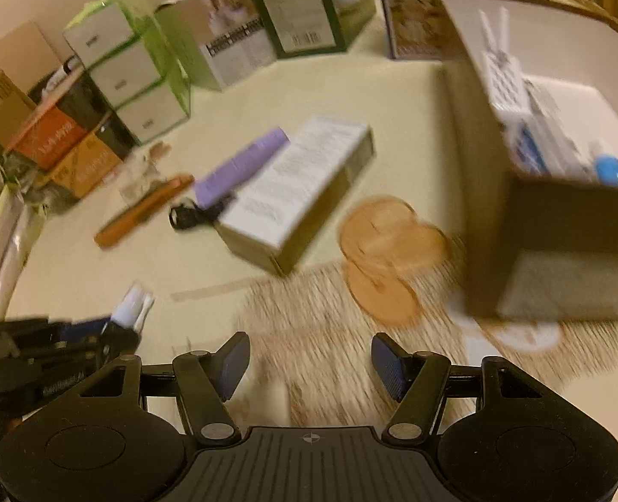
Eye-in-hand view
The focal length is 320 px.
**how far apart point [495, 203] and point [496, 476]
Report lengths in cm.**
10.1

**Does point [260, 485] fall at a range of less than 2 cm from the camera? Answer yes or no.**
No

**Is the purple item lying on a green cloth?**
No, it's on a pale tabletop.

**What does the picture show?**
A black gripper is held over a pale tabletop cluttered with boxes, small packages and a few loose items.

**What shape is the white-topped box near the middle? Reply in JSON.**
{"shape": "rectangular"}

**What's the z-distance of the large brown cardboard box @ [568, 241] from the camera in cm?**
9.6

